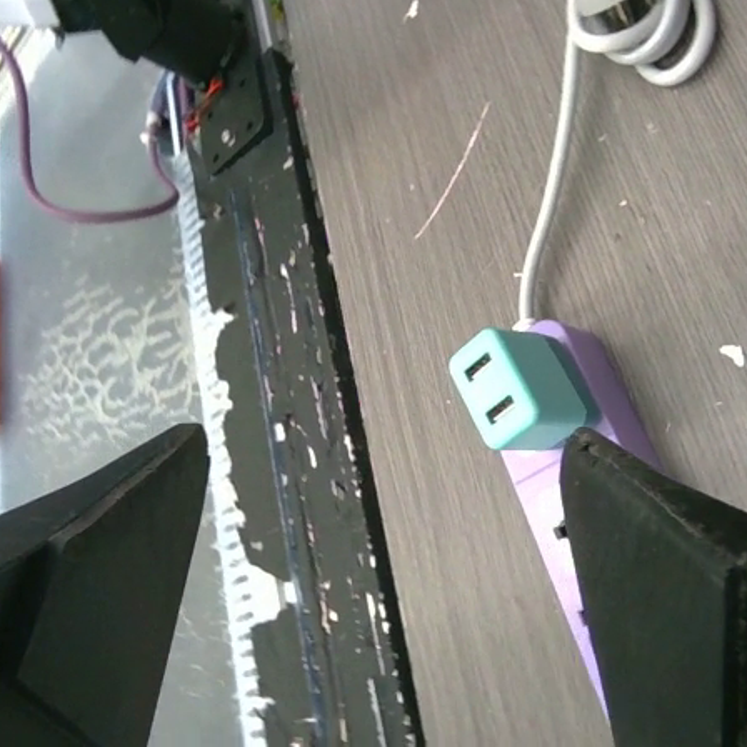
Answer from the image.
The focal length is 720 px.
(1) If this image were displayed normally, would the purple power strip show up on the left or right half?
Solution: Right.
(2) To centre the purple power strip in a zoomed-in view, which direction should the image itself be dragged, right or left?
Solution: Left.
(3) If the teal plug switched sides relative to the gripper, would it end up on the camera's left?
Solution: Yes.
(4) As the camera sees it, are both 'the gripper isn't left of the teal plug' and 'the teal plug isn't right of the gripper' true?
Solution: No.
